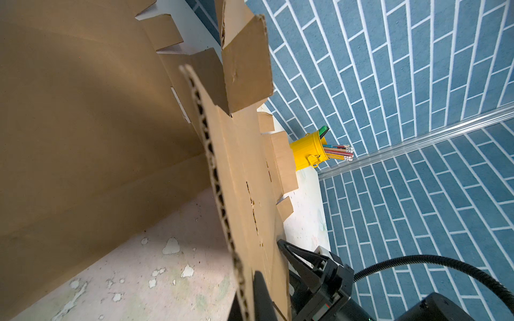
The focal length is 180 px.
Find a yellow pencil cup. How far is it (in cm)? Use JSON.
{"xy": [309, 154], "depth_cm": 54.9}
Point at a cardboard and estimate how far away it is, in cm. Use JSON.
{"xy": [159, 26], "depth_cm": 29.1}
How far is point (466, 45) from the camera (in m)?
0.462
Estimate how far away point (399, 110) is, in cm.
62.1
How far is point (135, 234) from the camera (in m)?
0.188
